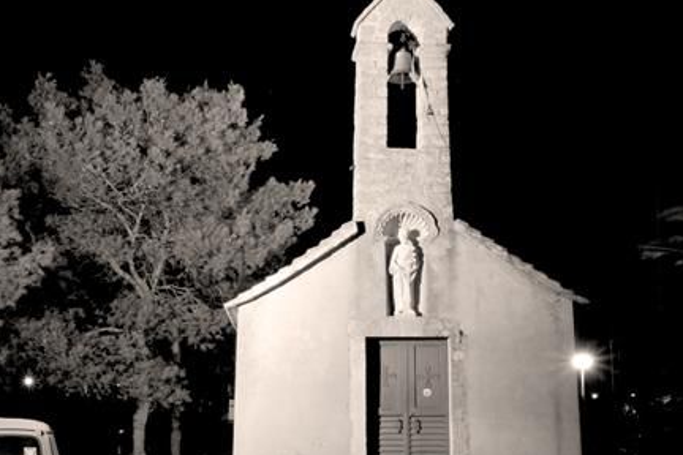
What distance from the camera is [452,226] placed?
15.5 m

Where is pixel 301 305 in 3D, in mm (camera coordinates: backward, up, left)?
(-15099, -1226, 633)

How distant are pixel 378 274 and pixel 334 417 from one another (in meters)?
2.35

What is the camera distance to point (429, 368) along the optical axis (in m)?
15.3

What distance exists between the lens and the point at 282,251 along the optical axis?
2429 centimetres

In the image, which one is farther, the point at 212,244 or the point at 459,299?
the point at 212,244

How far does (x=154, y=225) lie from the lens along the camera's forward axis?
24749mm

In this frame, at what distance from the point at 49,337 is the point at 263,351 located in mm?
10039

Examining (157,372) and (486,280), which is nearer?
(486,280)

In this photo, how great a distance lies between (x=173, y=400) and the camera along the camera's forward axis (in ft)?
77.2

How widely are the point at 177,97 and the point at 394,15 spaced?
980cm

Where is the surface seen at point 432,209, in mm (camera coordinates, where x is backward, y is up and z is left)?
(-15623, 290, -1453)

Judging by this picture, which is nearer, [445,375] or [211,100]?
[445,375]

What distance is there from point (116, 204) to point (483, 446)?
13.1m

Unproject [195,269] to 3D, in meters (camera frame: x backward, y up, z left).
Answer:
(-23.80, -1.04, 3.63)

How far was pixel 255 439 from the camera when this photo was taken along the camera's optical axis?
47.9ft

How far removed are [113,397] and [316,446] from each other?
12.2 m

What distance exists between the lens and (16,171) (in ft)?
79.4

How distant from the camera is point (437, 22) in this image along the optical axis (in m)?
16.0

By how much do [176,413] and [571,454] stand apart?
12.8m

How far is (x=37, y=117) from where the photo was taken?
82.8ft
